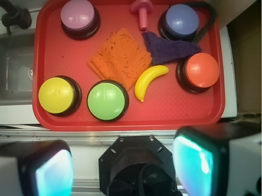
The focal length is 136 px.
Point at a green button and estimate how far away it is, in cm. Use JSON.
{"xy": [107, 100], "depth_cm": 25.4}
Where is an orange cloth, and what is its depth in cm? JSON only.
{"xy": [121, 59], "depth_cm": 27.7}
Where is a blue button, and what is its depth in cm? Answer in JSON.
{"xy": [182, 21], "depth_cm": 26.9}
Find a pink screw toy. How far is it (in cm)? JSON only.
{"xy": [143, 14], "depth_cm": 28.3}
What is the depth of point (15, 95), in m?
0.285
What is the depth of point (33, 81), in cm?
27.4
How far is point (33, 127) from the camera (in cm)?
28.1
